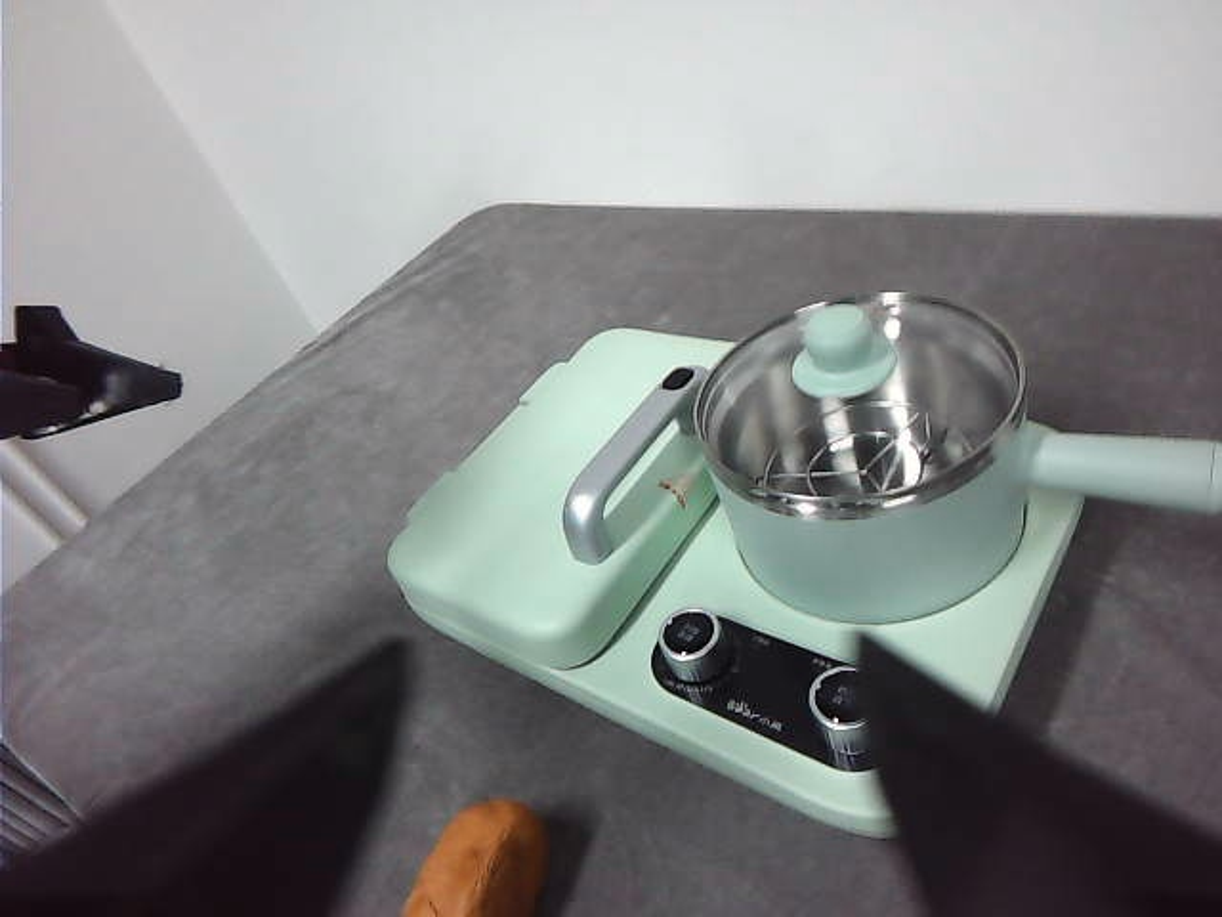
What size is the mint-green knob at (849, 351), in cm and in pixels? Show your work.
True size ≈ 4.4 cm
Edges: (802, 351), (894, 351)
Size in the image = 894 - 802 = 92 px
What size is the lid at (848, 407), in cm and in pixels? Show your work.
True size ≈ 15.4 cm
Edges: (707, 446), (1020, 360)
Size in the image = √((1020 - 707)² + (446 - 360)²) = 325 px
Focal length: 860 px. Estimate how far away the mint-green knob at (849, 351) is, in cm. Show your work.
Depth = focal length × true size / size in the image = 860 × 4.4 / 92 = 41.1 cm
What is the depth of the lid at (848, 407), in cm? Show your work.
Depth = focal length × true size / size in the image = 860 × 15.4 / 325 = 40.8 cm
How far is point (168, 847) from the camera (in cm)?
7.1
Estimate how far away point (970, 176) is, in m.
0.762
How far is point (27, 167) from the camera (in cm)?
128.3
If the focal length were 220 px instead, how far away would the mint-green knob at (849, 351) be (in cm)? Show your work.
Depth = focal length × true size / size in the image = 220 × 4.4 / 92 = 10.5 cm
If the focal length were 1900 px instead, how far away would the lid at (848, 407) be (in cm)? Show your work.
Depth = focal length × true size / size in the image = 1900 × 15.4 / 325 = 90.0 cm
